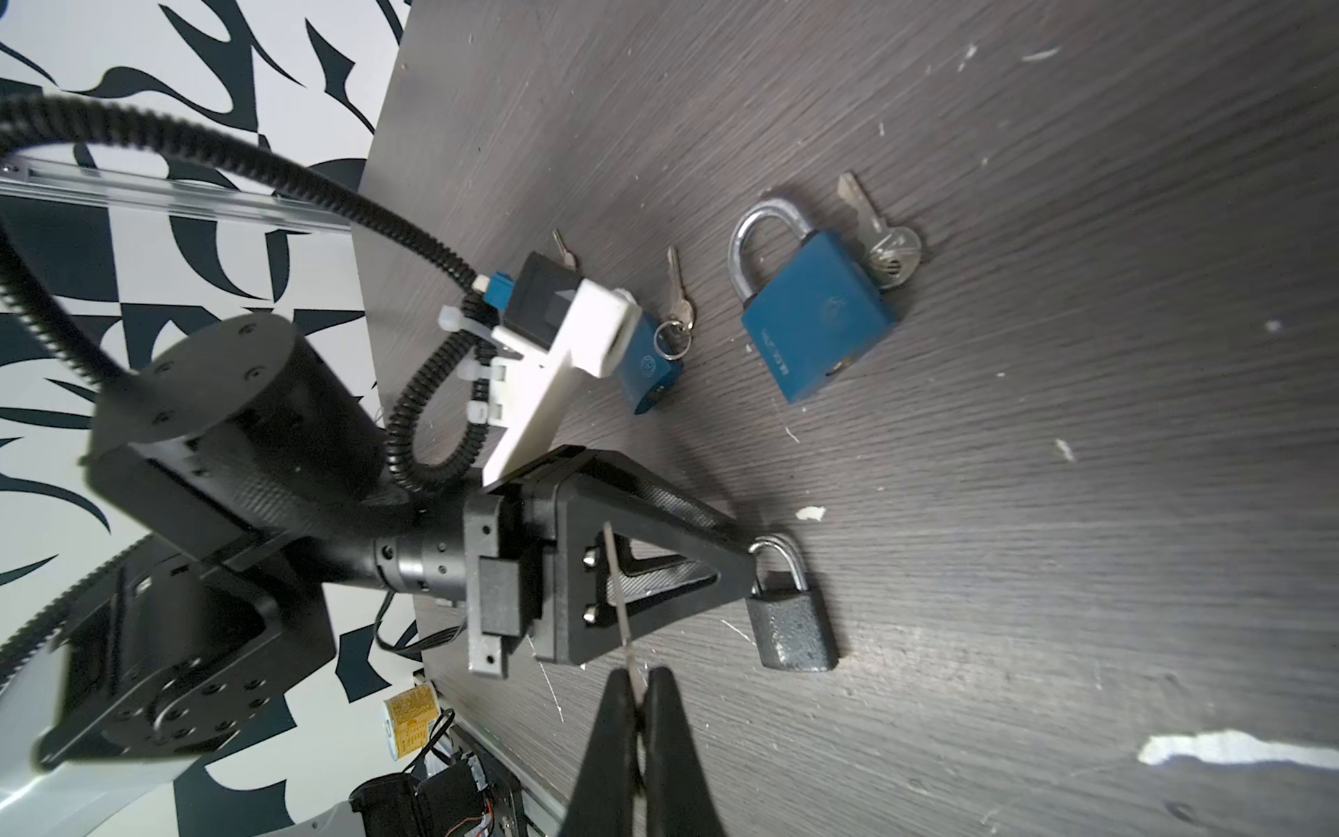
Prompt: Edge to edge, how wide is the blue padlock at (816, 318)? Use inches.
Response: about 1.7 in

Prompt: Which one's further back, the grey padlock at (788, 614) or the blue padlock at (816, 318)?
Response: the grey padlock

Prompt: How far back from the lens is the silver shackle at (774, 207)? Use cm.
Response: about 17.4 cm

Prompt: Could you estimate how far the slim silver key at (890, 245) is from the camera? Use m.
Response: about 0.153 m

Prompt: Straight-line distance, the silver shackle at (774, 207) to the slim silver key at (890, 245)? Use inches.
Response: about 1.7 in

